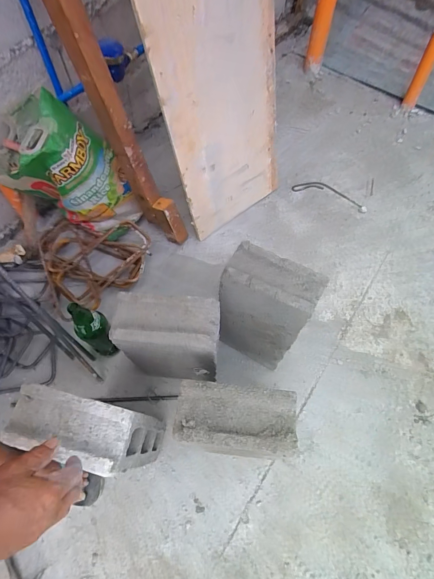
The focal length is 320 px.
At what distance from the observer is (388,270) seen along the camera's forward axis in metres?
1.106

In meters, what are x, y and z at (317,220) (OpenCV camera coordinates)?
(0.376, -0.258, 1.195)

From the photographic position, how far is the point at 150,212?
104.1 cm

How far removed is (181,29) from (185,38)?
2.1 centimetres

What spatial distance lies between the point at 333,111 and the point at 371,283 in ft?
2.911

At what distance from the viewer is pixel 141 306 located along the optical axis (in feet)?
2.003

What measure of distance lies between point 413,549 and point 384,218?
1007 millimetres

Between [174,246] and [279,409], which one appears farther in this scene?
[174,246]

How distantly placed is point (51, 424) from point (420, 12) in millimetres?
2103

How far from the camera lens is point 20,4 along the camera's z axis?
2.567ft

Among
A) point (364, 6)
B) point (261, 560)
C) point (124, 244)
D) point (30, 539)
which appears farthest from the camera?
point (364, 6)

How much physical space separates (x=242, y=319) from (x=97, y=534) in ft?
2.045

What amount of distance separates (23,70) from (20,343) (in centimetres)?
76.6

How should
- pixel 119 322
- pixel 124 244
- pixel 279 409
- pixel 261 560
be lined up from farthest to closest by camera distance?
pixel 124 244 → pixel 261 560 → pixel 119 322 → pixel 279 409

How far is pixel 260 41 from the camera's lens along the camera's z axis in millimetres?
853

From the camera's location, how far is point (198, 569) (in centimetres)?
74.3

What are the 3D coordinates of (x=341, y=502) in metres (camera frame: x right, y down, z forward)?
(0.312, 0.536, 0.799)

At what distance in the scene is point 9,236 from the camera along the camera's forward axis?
1.136m

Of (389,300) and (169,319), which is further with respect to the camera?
(389,300)

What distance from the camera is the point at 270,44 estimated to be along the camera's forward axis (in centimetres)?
87.8

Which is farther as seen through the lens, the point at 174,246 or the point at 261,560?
the point at 174,246

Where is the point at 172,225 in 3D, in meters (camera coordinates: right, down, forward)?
(-0.144, -0.209, 1.038)

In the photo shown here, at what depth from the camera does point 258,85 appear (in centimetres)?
94.3
